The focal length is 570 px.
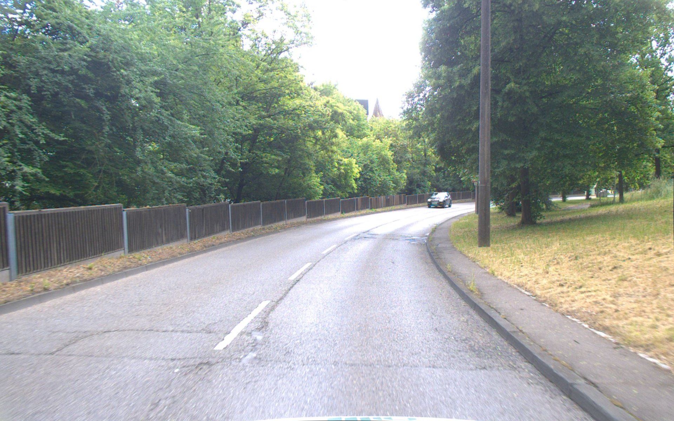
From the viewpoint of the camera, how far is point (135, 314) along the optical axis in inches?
307

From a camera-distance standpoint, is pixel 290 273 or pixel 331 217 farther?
pixel 331 217

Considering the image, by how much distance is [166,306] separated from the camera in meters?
8.40

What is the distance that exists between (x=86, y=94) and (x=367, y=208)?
1171 inches

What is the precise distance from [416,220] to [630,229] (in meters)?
24.3

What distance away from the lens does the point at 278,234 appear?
24.3 meters

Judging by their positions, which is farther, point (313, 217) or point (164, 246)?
point (313, 217)

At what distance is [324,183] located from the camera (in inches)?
1675

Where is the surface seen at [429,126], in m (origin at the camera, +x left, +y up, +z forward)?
(-3.47, 3.06, 22.60)

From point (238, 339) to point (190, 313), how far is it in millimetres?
1794

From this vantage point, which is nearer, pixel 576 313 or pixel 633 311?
pixel 633 311

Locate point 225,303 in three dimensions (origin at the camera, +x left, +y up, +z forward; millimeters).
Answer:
(1824, -1430, 8838)

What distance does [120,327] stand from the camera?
6.92 m

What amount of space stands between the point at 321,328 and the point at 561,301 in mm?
3639

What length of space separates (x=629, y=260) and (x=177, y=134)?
13.0 m

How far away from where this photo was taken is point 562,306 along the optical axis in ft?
26.8

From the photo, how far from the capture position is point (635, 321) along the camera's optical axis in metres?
6.62

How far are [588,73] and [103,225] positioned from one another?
18.9 m

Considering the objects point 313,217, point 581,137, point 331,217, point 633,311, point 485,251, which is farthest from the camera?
point 331,217

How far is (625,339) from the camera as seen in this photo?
614cm

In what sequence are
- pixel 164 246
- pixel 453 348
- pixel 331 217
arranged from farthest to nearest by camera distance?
pixel 331 217, pixel 164 246, pixel 453 348

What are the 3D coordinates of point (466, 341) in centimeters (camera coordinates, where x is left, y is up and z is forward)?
(-147, -152, 673)

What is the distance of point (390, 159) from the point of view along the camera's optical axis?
56.4 metres
